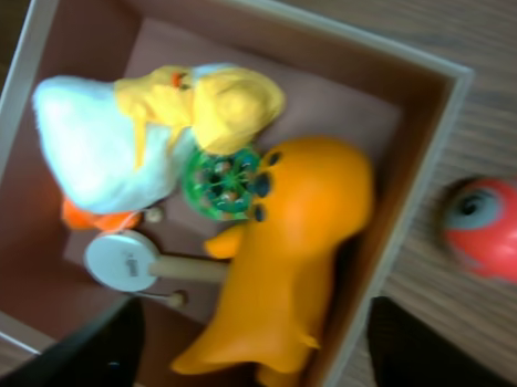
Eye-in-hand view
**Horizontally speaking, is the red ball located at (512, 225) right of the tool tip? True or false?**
True

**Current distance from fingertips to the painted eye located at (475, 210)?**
Roughly 16 centimetres

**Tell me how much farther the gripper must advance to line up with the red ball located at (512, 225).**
Roughly 8 centimetres

